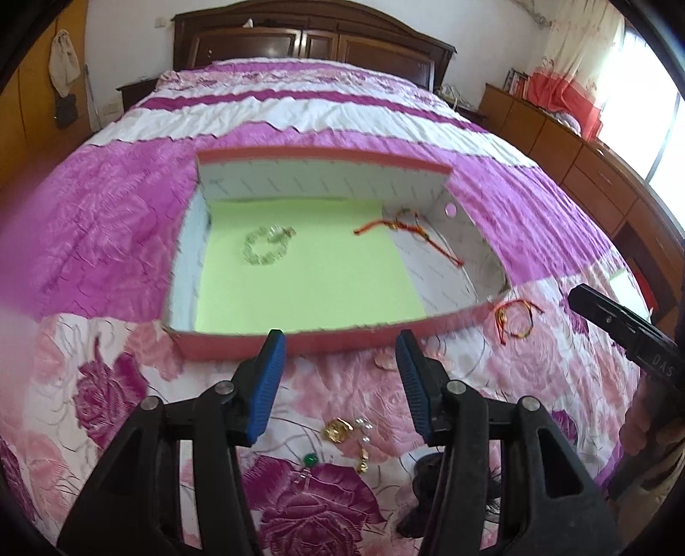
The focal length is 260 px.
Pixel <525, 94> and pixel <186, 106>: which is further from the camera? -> pixel <525, 94>
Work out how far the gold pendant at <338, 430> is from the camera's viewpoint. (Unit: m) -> 0.154
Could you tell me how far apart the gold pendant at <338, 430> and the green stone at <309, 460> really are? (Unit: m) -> 0.029
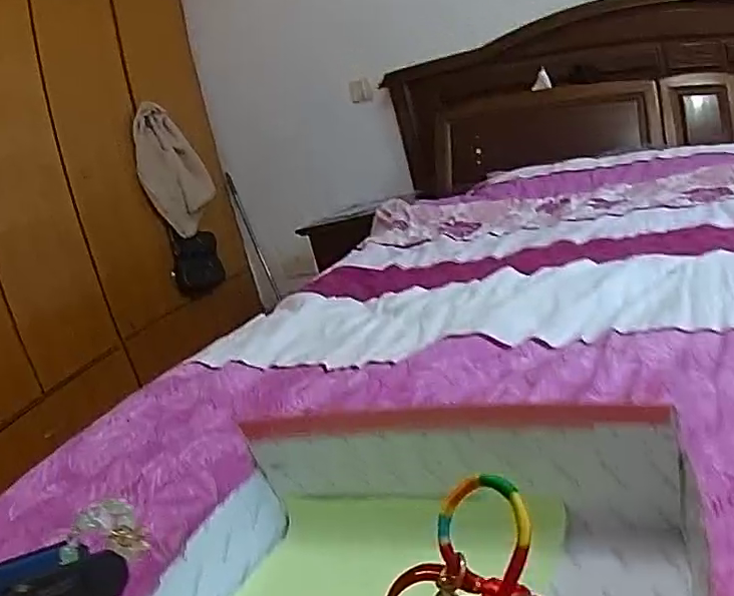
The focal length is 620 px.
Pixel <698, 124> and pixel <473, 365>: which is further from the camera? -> pixel <698, 124>
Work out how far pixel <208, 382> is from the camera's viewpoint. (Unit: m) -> 0.761
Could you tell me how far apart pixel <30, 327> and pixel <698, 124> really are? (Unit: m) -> 2.169
